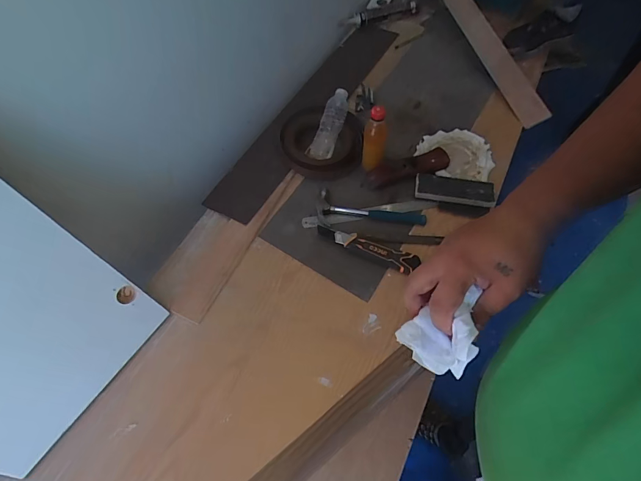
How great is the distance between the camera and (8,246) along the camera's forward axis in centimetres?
55.5

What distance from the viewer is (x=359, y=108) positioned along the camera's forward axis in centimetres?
102.2

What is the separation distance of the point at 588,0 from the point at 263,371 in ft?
3.887

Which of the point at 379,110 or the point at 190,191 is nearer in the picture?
the point at 379,110

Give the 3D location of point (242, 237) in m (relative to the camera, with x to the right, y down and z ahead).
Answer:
(-0.177, -0.008, 0.826)

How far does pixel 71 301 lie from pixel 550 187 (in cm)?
71.7

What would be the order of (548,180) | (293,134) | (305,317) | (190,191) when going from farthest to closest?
(190,191) > (293,134) > (305,317) > (548,180)

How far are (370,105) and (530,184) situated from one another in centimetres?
75.8

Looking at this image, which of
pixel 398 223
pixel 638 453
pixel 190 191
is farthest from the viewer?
pixel 190 191

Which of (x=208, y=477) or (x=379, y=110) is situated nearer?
(x=208, y=477)

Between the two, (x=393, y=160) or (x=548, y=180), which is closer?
(x=548, y=180)

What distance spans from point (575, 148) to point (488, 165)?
1.900ft

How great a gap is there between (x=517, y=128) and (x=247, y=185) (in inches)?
28.14

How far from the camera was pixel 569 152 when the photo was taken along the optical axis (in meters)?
0.341

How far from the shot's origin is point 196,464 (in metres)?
0.593

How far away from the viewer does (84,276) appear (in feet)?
2.034

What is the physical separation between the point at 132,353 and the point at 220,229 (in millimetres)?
312

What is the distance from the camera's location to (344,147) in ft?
3.046

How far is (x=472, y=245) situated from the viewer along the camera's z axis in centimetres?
32.4

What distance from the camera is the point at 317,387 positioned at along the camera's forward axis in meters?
0.657

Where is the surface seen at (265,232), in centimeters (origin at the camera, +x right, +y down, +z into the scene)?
(-12.6, -1.7, 82.4)

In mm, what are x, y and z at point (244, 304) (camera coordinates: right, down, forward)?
(-157, 132, 747)

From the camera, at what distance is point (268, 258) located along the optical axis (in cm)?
79.7
